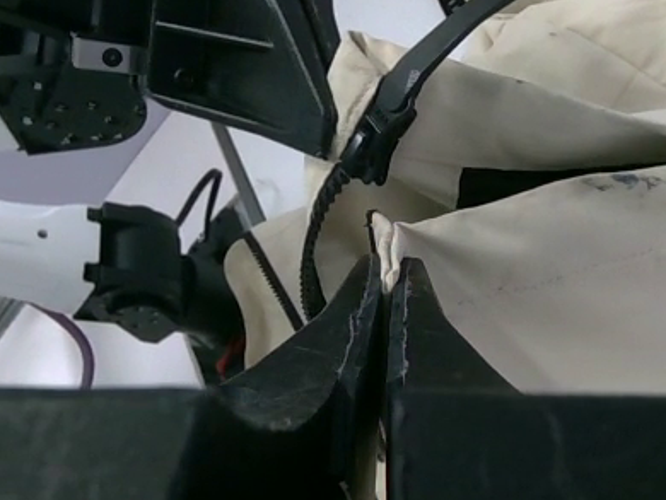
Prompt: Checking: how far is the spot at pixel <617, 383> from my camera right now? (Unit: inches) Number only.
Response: 6.9

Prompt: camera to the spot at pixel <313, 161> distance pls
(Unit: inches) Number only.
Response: 6.9

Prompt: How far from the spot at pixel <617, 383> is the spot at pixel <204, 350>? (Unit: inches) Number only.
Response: 18.9

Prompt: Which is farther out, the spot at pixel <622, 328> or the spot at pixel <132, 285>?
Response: spot at pixel <132, 285>

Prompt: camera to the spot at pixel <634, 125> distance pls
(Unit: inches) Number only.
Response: 6.1

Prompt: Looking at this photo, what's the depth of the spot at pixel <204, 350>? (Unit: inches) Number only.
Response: 24.2

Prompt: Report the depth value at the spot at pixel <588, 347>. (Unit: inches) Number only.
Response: 6.8

